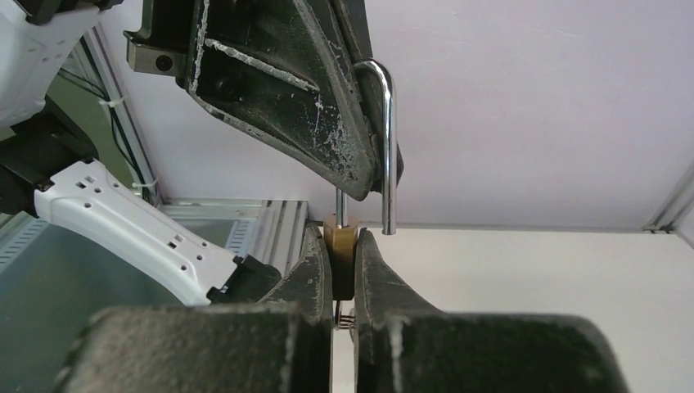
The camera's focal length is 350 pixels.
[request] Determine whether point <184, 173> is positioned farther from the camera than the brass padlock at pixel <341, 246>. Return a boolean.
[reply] True
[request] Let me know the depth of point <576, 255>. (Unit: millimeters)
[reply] 612 mm
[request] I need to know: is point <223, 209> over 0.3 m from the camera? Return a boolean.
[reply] True
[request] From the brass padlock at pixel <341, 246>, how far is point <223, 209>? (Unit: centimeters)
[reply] 62.0 cm
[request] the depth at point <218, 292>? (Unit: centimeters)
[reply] 35.8 cm
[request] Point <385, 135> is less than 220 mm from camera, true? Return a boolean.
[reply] True
